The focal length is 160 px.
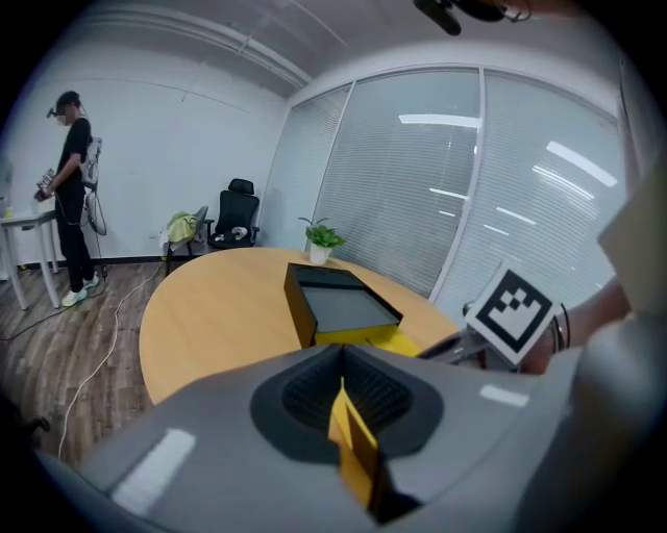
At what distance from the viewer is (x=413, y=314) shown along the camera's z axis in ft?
1.69

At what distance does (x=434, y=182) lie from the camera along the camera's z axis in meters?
0.74

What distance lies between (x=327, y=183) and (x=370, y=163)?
400 mm

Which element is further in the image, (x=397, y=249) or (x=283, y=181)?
(x=283, y=181)

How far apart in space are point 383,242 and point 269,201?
1604 mm

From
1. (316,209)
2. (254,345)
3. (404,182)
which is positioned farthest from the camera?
(316,209)

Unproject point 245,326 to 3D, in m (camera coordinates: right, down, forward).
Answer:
(-0.171, 0.117, 0.262)

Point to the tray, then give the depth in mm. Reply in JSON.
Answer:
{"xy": [380, 336], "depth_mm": 323}

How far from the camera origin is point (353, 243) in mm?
1102

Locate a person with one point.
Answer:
[72,199]

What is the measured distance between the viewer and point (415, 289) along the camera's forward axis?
847mm

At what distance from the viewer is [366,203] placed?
3.359ft

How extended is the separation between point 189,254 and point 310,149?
1.87 metres

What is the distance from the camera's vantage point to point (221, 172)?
62.56 inches

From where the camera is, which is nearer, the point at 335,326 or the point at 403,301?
the point at 335,326

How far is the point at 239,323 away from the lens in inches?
10.33

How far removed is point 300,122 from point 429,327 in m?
2.28

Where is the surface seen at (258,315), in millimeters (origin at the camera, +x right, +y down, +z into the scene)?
(-162, 108, 303)

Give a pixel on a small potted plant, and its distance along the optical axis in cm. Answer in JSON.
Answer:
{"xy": [321, 238], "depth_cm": 73.3}

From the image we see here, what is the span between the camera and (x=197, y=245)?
1.67 metres
